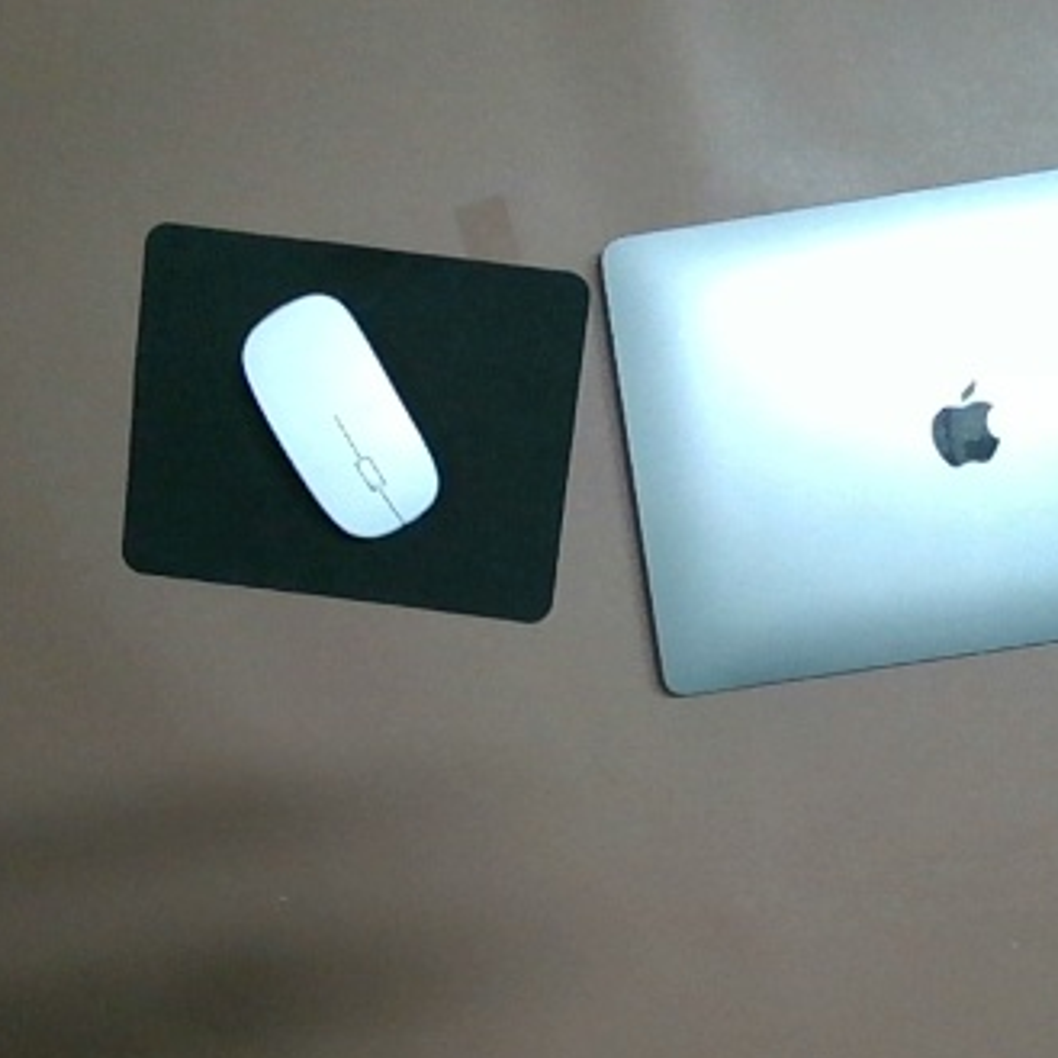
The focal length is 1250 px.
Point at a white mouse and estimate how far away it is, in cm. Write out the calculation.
Location: (329, 400)
Edge pixels: (277, 309), (400, 527)
Size in the image = sqrt((400 - 277)^2 + (527 - 309)^2) = 250 px
Actual size ≈ 11.3 cm
Distance from the camera = focal length * actual size / size in the image = 1250 * 11.3 / 250 = 56.5 cm
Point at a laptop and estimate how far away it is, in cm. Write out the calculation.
Location: (979, 416)
Edge pixels: (933, 190), (1001, 648)
Size in the image = sqrt((1001 - 933)^2 + (648 - 190)^2) = 463 px
Actual size ≈ 21.1 cm
Distance from the camera = focal length * actual size / size in the image = 1250 * 21.1 / 463 = 57.0 cm
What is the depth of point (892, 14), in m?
0.55
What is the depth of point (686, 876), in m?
0.61
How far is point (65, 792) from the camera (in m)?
0.61
